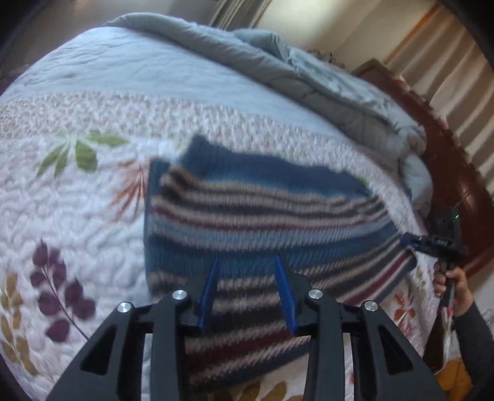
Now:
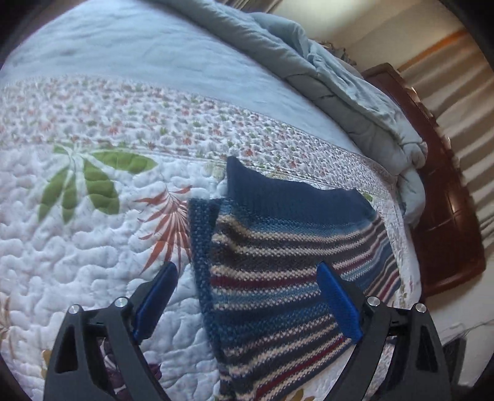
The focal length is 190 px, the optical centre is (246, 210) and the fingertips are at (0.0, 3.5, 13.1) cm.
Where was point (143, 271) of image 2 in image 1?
[104, 213]
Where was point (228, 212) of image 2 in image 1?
[177, 164]
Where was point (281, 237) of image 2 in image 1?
[238, 190]
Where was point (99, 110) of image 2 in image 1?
[93, 111]
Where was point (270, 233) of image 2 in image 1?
[225, 186]
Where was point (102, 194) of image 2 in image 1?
[85, 161]
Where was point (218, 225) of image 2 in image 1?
[165, 174]
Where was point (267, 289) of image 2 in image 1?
[215, 230]
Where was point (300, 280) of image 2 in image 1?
[258, 229]
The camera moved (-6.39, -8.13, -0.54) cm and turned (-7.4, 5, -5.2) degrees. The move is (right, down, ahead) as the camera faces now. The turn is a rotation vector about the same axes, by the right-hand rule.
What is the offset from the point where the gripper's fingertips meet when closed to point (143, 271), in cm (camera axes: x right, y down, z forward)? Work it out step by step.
Same point in image 1: (104, 213)
Lens distortion: too large to triangulate
Depth by eye ~ 14.0 cm
Right of the camera ~ -8.9 cm
Down from the camera ~ 5.3 cm
Offset = (right, down, depth) - fingertips = (-8.9, 5.3, 14.0) - (0.0, 3.5, 13.1) = (-8.9, 1.8, 0.9) cm
Between the fingers? no
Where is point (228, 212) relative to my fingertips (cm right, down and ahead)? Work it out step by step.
Same point in image 1: (177, 164)
Lens distortion: small
Without the rotation = (177, 164) rotated by (7.4, -5, 5.2) degrees = (160, 127)
Parallax in y = 127 - 212 = -85 px
Pixels from centre = 127 - 210 = -83 px
Depth = (focal length * move down - pixels from centre * move ahead) / parallax = (190 * (-8.13) - (-83) * (-0.54)) / (-85) = (-1544.7 - 44.82) / (-85) = -1589.52 / (-85) = 18.7 cm
Right of the camera = (x - centre x) * depth / focal length = (228 - 246) * 18.7 / 190 = -1.8 cm
Down from the camera = (y - centre y) * depth / focal length = (212 - 210) * 18.7 / 190 = 0.2 cm
Offset = (right, down, depth) - fingertips = (-1.8, 0.2, 18.7) - (0.0, 3.5, 13.1) = (-1.8, -3.3, 5.6) cm
Between the fingers? no
